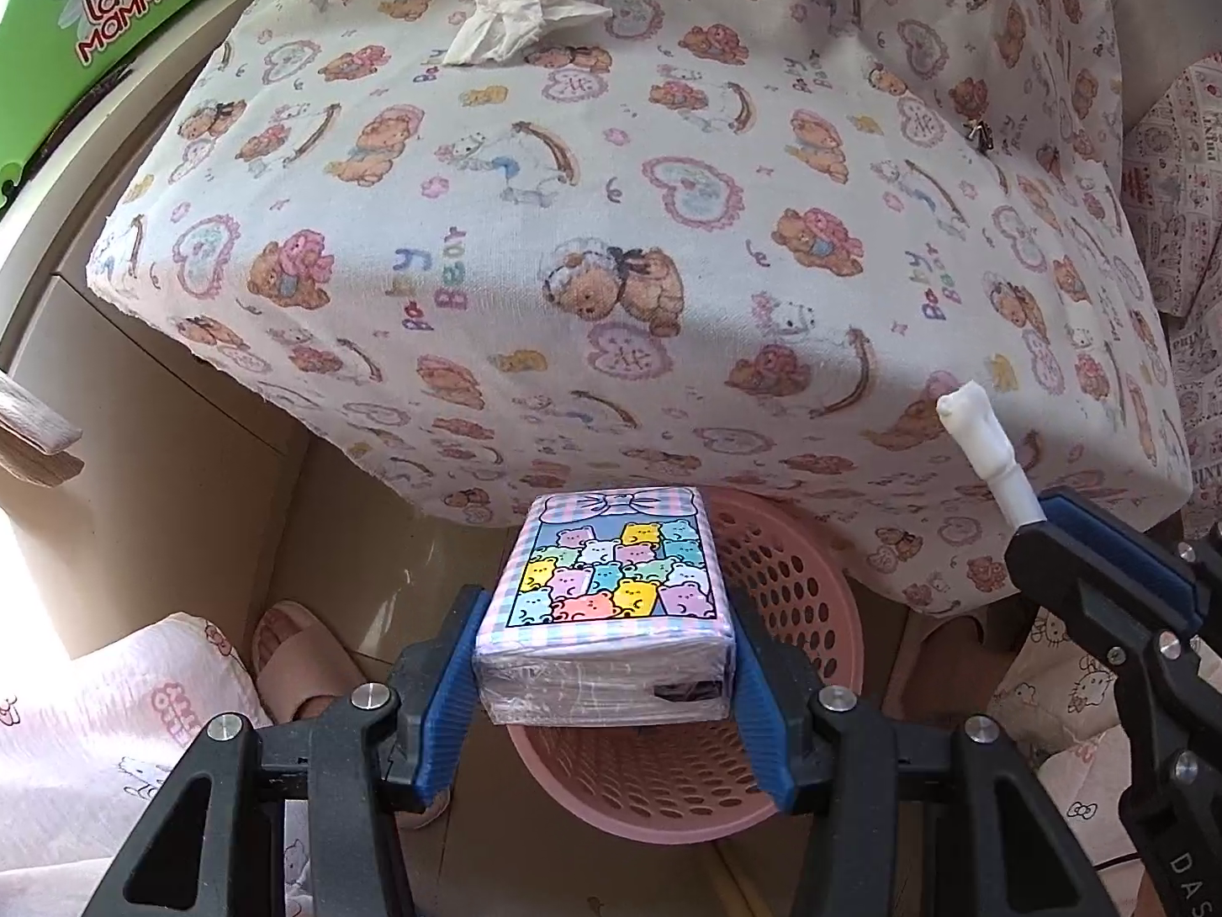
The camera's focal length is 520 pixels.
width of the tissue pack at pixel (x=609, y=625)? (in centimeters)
5.0 centimeters.
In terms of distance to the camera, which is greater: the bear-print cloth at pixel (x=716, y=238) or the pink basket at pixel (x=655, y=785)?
The pink basket.
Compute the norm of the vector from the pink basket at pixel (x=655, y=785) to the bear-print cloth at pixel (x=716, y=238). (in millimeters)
376 millimeters.
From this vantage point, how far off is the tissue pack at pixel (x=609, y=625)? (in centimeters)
9.7 centimeters.
